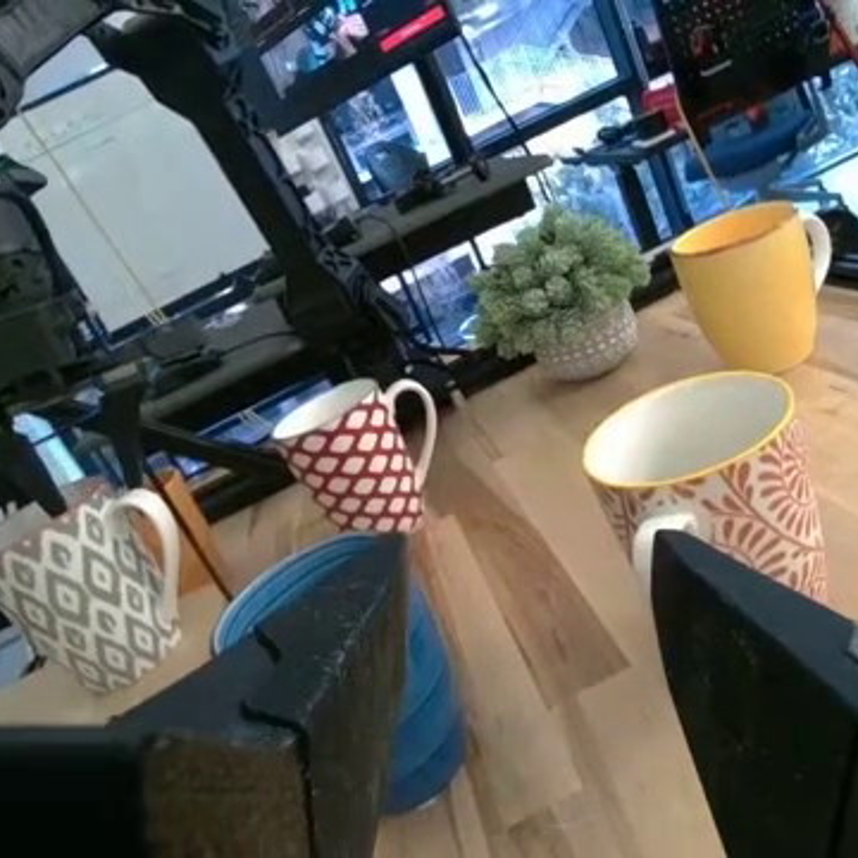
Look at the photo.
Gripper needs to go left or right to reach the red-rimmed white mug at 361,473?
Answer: left
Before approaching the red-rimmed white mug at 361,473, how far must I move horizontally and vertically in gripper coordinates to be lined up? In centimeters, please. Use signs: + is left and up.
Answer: (8.3, -16.1)
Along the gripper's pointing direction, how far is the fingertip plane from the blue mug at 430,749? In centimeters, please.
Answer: 16.4
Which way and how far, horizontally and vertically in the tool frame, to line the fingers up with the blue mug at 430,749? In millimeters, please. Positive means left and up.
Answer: (26, -187)
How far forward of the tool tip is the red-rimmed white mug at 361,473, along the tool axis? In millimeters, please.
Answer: 397
